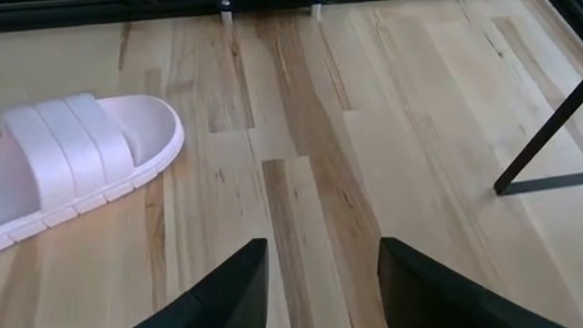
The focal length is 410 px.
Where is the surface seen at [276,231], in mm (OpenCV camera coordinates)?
(-12, 55, 336)

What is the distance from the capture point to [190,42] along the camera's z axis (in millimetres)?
462

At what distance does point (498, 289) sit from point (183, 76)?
35.4cm

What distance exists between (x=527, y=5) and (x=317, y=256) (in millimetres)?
441

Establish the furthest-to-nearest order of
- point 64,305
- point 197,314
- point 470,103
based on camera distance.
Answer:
1. point 470,103
2. point 64,305
3. point 197,314

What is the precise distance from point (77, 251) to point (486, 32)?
49.2 centimetres

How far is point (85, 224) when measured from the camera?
33.1cm

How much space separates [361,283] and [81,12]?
1.374 ft

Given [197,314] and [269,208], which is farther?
[269,208]

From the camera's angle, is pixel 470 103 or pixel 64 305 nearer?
pixel 64 305

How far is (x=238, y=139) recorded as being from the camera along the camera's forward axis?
15.26 inches

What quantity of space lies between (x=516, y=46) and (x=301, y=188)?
0.322m

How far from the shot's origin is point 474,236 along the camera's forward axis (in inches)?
13.39

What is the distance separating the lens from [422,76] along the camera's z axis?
1.466ft

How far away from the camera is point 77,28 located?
46.8cm

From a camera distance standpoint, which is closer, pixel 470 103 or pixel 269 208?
pixel 269 208

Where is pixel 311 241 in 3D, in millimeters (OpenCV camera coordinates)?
(16, 63, 332)

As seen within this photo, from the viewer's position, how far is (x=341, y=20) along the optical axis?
0.495 metres

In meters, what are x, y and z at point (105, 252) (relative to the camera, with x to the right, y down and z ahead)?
(-0.146, 0.070, 0.319)

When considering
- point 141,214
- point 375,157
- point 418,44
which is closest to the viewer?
point 141,214

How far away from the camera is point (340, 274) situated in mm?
317

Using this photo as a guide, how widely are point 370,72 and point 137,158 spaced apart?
0.255 metres

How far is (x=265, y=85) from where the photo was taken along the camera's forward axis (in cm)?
42.9
